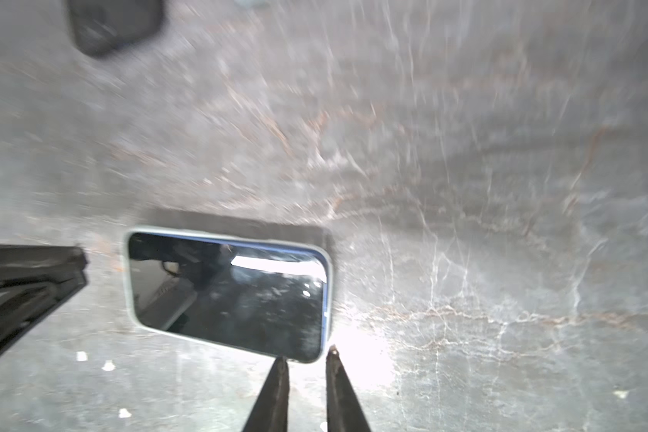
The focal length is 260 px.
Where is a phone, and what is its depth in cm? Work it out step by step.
Location: (235, 292)
Edge pixels: (218, 343), (232, 236)
Apparent size = sqrt((232 - 218)**2 + (343 - 236)**2) = 108 px
True size ~ 7.5 cm
Depth = focal length * true size / apparent size = 260 * 7.5 / 108 = 18.1 cm
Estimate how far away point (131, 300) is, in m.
0.20
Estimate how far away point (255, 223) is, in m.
0.18
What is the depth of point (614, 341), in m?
0.14
